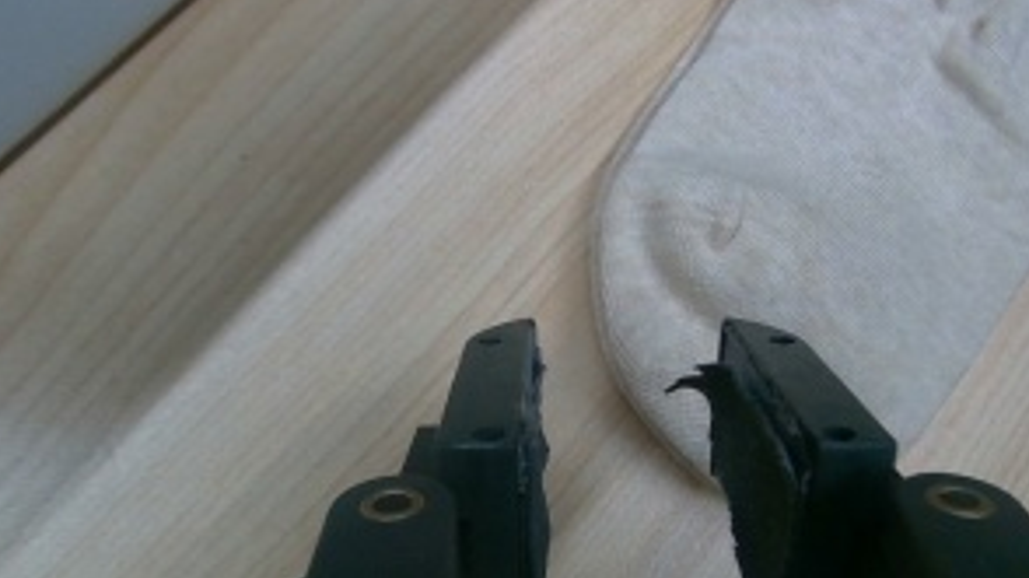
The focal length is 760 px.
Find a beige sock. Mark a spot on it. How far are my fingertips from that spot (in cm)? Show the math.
Where the fingertips would meet: at (607, 363), depth ≈ 10.8 cm
Beige sock: at (855, 166), depth ≈ 15.8 cm
Ahead = object depth − fingertip depth = 15.8 − 10.8 = 5.0 cm
Right of the fingertips ≈ 5.4 cm
Down from the fingertips ≈ -4.3 cm
Straight-line distance = √(ahead² + right² + down²) = √(5.0² + 5.4² + (-4.3)²) = 8.5 cm
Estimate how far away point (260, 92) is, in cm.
13.8
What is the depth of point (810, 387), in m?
0.087
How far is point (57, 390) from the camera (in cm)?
12.5
